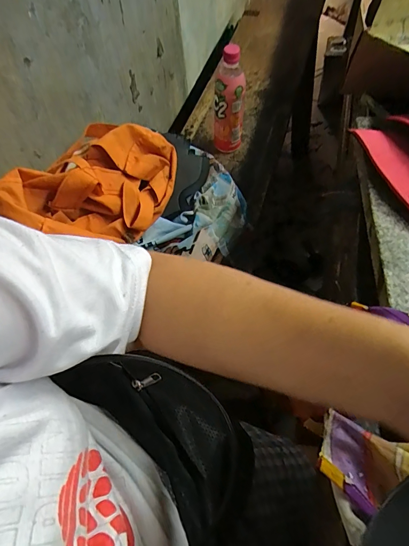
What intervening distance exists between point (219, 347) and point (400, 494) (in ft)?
0.41

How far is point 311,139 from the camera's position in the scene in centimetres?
142.4

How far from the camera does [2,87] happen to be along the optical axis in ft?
1.57

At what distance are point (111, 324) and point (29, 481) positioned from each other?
93 mm

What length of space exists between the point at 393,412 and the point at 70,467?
0.601ft

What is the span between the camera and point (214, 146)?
780 mm

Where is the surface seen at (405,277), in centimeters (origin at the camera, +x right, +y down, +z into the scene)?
(16.7, 0.3, 28.1)

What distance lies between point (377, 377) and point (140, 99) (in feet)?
2.75

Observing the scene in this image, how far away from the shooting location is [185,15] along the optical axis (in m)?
0.91

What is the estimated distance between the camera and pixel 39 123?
552 mm

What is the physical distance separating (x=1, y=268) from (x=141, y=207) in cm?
30.4

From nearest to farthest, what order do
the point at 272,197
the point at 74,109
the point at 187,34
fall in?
the point at 74,109, the point at 187,34, the point at 272,197

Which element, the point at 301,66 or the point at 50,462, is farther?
the point at 301,66

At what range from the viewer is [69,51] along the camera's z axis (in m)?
0.56

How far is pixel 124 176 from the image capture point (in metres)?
0.48

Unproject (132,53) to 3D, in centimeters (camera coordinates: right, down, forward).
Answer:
(-15.9, -48.2, 74.1)

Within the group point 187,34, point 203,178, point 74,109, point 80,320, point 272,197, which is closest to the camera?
point 80,320

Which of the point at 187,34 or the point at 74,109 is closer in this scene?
the point at 74,109

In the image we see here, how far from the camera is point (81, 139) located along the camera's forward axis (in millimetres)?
531

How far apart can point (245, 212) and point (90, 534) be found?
0.48m

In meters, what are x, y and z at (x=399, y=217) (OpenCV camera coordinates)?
(0.179, -0.051, 0.310)

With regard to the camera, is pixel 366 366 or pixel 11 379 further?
pixel 11 379

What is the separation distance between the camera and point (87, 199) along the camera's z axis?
0.46 metres
